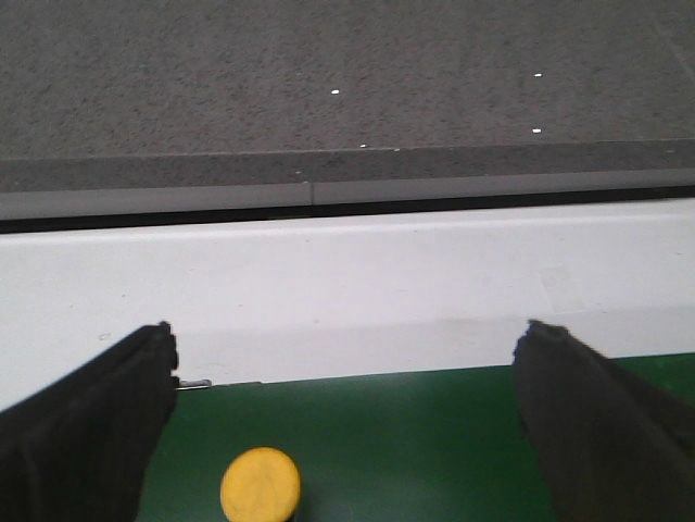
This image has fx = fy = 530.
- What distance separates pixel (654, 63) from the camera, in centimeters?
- Approximately 54.9 cm.
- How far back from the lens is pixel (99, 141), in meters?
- Approximately 0.459 m.
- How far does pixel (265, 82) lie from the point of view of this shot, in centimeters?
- Approximately 51.4 cm.
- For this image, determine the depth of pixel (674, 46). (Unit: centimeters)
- Approximately 57.0 cm.
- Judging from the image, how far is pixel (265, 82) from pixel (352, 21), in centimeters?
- Approximately 13.6 cm.
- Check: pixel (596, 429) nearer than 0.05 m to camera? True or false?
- False.
